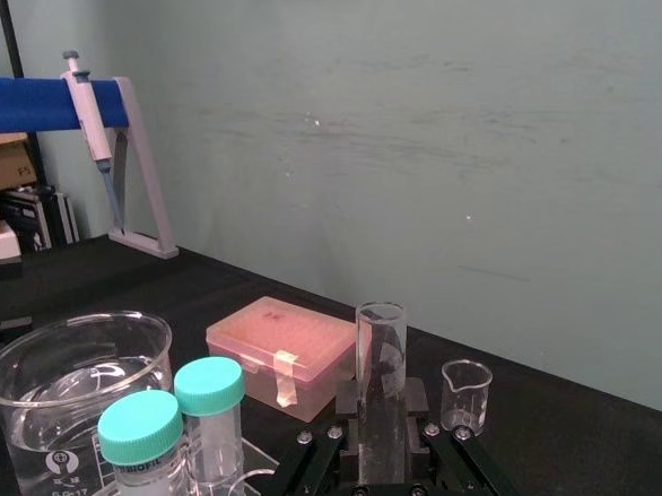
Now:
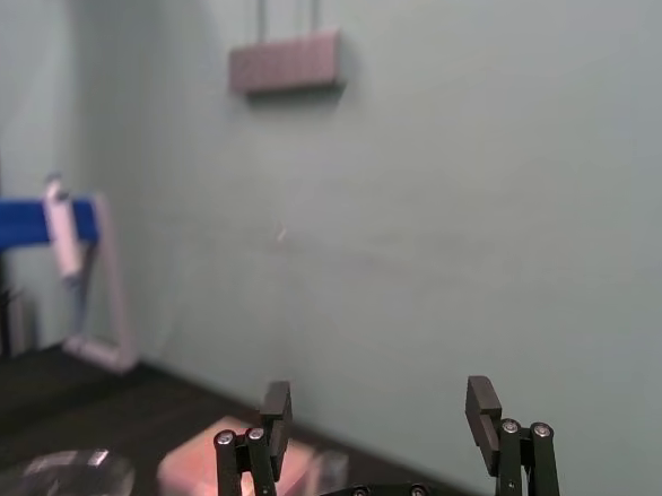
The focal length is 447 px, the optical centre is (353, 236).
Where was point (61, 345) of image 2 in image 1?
[107, 234]
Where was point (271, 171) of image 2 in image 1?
[302, 50]
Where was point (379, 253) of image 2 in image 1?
[420, 136]
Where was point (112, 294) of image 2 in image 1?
[146, 181]
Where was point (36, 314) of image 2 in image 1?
[84, 216]
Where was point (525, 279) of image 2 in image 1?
[585, 157]
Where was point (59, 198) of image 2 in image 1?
[78, 76]
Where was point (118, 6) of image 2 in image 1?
out of view
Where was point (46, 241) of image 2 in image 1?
[74, 124]
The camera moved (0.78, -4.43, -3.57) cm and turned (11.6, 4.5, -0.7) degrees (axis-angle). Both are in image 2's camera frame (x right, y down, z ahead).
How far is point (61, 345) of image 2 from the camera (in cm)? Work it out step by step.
In image 1: (107, 234)
Lens distortion: small
With the camera's turn undone = (107, 234) rotated by (-11.6, -4.5, 0.7) degrees = (53, 324)
Disparity in y = 324 − 345 = -21 px
Pixels from centre = 324 − 236 = 88 px
Depth = (focal length × move down − pixels from centre × move ahead) ÷ disparity = (447 × (-4.43) − 88 × (-3.57)) ÷ (-21) = (-1980.21 − (-314.16)) ÷ (-21) = -1666.05 ÷ (-21) = 79.3 cm
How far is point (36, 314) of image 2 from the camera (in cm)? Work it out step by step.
In image 1: (84, 216)
Lens distortion: small
With the camera's turn undone = (84, 216) rotated by (-11.6, -4.5, 0.7) degrees = (30, 305)
Disparity in y = 305 − 314 = -9 px, too small to triangulate
Depth ≈ 154.8 cm
